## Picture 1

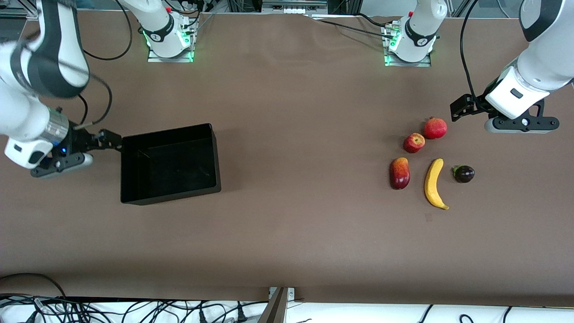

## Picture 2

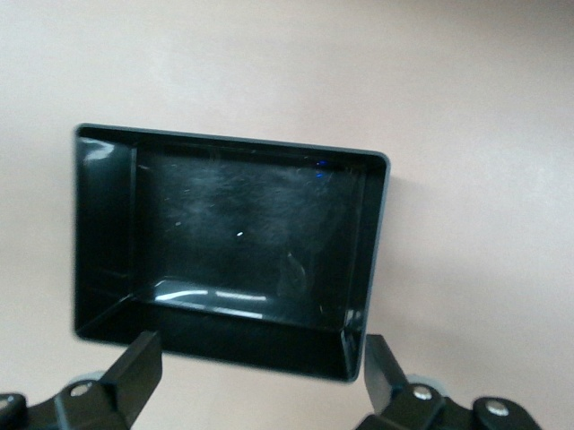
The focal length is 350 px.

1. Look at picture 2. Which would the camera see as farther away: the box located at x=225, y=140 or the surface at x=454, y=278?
The surface at x=454, y=278
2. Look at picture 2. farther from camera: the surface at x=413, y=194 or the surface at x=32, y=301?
The surface at x=32, y=301
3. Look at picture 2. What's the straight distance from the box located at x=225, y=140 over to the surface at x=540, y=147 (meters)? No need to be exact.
~0.36 metres
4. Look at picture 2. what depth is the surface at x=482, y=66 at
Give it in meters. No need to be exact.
~0.40 metres
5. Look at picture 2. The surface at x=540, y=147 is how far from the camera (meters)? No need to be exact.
~0.40 metres
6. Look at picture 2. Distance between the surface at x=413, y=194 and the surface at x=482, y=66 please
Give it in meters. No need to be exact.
~0.17 metres
